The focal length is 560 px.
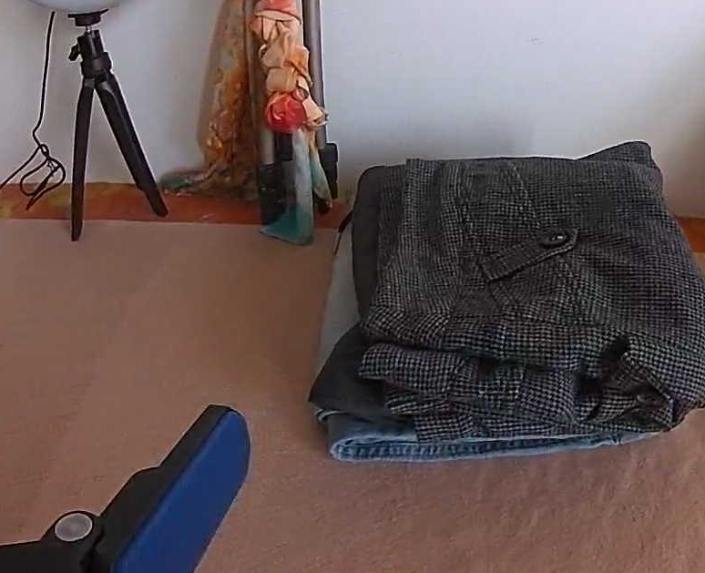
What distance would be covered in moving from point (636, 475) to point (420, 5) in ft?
1.45

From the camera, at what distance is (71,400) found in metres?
0.38

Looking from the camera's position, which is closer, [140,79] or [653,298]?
[653,298]

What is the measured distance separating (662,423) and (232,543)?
256 mm

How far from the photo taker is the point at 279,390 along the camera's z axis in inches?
15.35

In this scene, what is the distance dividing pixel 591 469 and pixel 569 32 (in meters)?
0.40

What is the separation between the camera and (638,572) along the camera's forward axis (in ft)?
0.85

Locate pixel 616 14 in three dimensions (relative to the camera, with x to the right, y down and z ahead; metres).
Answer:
(0.245, -0.265, 0.454)

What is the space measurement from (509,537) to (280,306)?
0.26 meters

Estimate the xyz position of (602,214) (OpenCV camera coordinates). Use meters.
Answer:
(0.160, -0.046, 0.335)

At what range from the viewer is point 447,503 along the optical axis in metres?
0.31

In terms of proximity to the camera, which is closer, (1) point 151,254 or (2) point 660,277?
(2) point 660,277

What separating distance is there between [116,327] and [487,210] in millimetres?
313

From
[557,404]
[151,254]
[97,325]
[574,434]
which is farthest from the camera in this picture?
[151,254]

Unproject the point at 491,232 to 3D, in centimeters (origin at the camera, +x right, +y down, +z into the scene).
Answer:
(9.2, -3.6, 36.5)

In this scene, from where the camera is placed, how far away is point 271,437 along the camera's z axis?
0.36m

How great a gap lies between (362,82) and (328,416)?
1.129 ft

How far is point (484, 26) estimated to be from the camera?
48.7cm

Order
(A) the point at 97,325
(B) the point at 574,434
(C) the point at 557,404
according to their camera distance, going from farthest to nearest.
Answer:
(A) the point at 97,325, (B) the point at 574,434, (C) the point at 557,404

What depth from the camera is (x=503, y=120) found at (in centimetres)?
54.3

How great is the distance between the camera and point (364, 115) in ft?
1.84

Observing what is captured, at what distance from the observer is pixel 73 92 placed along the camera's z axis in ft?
1.92

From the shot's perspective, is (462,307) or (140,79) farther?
(140,79)
